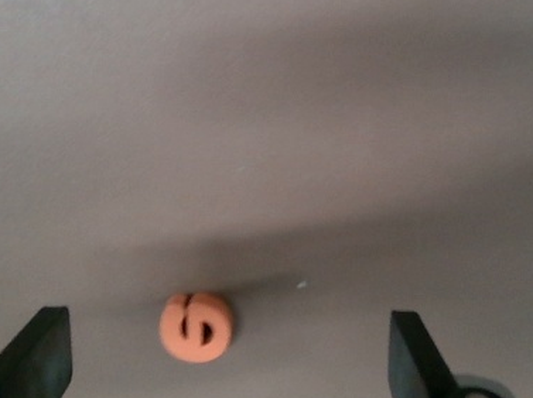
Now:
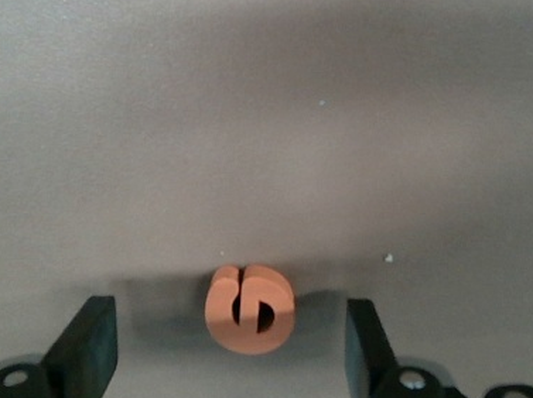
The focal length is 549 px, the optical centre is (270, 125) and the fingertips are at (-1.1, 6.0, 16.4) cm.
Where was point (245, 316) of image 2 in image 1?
[191, 332]
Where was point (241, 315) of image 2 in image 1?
[187, 332]
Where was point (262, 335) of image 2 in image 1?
[206, 346]
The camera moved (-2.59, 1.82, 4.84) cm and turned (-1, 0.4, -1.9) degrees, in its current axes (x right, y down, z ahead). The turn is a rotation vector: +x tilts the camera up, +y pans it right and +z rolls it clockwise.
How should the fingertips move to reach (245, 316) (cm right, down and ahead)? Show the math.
Match in image 1: (191, 332)
Lens distortion: small
With the camera's turn undone = (191, 332) rotated by (1, -0.4, 1.9) degrees = (181, 319)
Disparity in x = 181 - 245 = -64 px
Pixels from centre = 181 - 270 = -89 px
Depth = (focal length × move right - pixels from centre × move ahead) / disparity = (549 × (-2.59) - (-89) × 4.84) / (-64) = (-1421.91 - (-430.76)) / (-64) = -991.15 / (-64) = 15.5 cm
Right of the camera = (x - centre x) × depth / focal length = (245 - 270) × 15.5 / 549 = -0.7 cm
Down from the camera = (y - centre y) × depth / focal length = (316 - 125) × 15.5 / 549 = 5.4 cm
Offset = (right, down, depth) - fingertips = (-0.7, 5.4, 15.5) - (-1.1, 6.0, 16.4) = (0.4, -0.6, -0.9) cm
Is that point where the fingertips would close? yes
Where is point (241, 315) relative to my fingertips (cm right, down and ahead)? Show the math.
Match in image 1: (187, 332)
Lens distortion: small
With the camera's turn undone = (187, 332) rotated by (1, -0.4, 1.9) degrees = (177, 318)
Disparity in x = 177 - 241 = -64 px
Pixels from centre = 177 - 270 = -93 px
Depth = (focal length × move right - pixels from centre × move ahead) / disparity = (549 × (-2.59) - (-93) × 4.84) / (-64) = (-1421.91 - (-450.12)) / (-64) = -971.79 / (-64) = 15.2 cm
Right of the camera = (x - centre x) × depth / focal length = (241 - 270) × 15.2 / 549 = -0.8 cm
Down from the camera = (y - centre y) × depth / focal length = (315 - 125) × 15.2 / 549 = 5.3 cm
Offset = (right, down, depth) - fingertips = (-0.8, 5.3, 15.2) - (-1.1, 6.0, 16.4) = (0.3, -0.7, -1.2) cm
Is that point where the fingertips would close? yes
